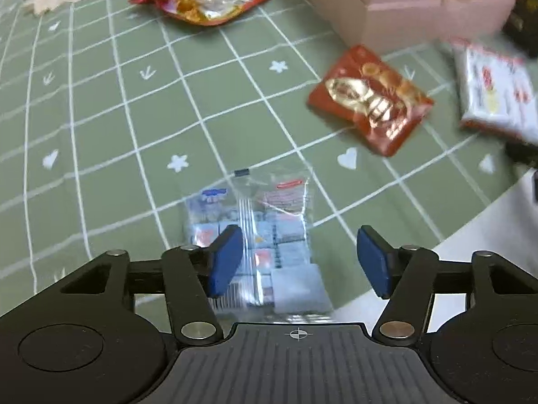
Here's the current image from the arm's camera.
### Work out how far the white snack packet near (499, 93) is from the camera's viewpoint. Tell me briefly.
The range from the camera to the white snack packet near (499, 93) is 23.8cm.

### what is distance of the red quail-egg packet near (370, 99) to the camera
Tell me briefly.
Looking through the camera, the red quail-egg packet near (370, 99) is about 22.6cm away.

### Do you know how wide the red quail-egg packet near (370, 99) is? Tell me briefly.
A gripper closing on the red quail-egg packet near (370, 99) needs an opening of about 7.4cm.

